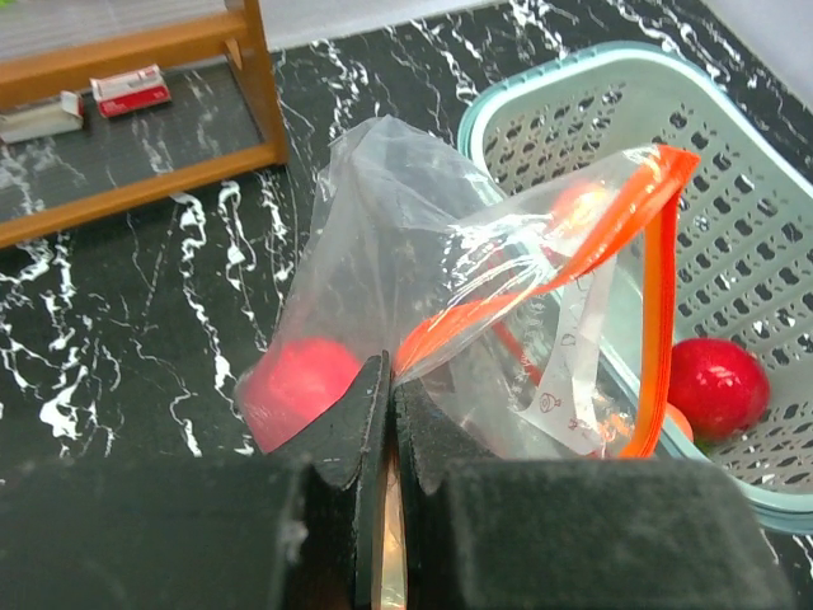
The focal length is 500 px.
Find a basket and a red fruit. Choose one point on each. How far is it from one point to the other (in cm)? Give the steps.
Basket: at (616, 95), depth ~ 36.3 cm
Red fruit: at (718, 384), depth ~ 34.4 cm
Gap in the image plane ~ 21.8 cm
Depth gap = 36.3 - 34.4 = 1.9 cm
Straight-line distance = sqrt(gap in the image plane**2 + depth gap**2) = sqrt(21.8**2 + 1.9**2) = 21.9 cm
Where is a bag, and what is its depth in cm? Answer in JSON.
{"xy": [489, 291], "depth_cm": 14.1}
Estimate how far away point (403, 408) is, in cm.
10.7
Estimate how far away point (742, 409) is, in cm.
34.2
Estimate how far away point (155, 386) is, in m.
0.397
